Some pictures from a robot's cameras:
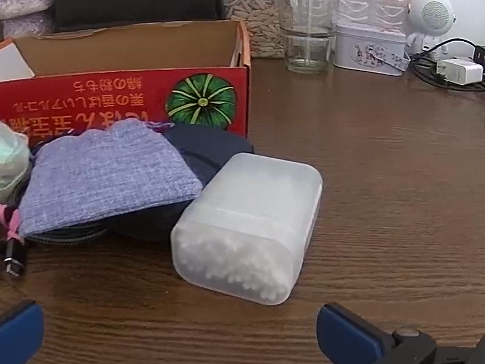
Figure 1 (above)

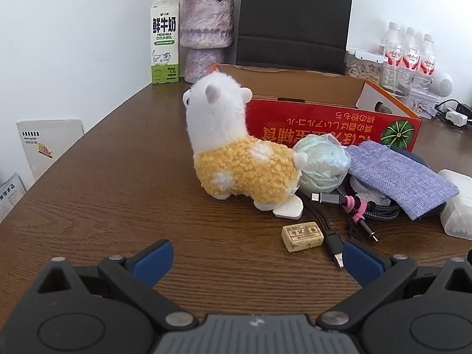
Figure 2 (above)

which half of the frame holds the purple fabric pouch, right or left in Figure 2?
right
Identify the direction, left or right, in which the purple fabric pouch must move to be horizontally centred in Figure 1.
right
